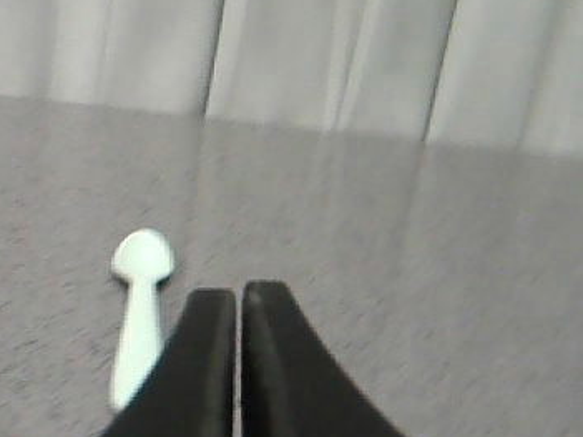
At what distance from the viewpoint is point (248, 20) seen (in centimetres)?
76.5

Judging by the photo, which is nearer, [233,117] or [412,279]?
[412,279]

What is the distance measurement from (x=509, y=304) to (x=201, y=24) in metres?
0.409

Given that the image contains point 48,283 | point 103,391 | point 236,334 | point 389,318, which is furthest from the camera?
point 389,318

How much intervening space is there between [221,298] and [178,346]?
0.016 metres

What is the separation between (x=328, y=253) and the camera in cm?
53.8

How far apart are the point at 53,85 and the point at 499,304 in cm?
47.0

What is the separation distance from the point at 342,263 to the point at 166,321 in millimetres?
145

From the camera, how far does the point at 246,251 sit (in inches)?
20.41

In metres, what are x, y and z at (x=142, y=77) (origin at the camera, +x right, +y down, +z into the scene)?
(-0.144, -0.135, 0.777)

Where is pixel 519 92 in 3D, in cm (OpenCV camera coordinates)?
(22.9, -12.8, 84.4)

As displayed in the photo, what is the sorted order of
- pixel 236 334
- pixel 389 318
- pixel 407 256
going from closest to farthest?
pixel 236 334
pixel 389 318
pixel 407 256

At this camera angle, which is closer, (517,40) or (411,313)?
(411,313)

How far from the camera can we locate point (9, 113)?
0.699 meters

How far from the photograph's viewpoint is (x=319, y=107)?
0.828 meters

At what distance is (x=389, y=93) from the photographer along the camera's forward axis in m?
0.828

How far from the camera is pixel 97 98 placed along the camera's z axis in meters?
0.775

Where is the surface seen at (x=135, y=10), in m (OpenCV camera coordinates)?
(-0.146, -0.193, 0.749)

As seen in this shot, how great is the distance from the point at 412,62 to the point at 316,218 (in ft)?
0.980

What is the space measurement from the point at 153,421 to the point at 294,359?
1.9 cm

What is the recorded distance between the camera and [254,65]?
2.587ft

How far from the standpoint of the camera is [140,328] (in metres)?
0.392

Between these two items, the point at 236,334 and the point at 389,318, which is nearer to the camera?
the point at 236,334
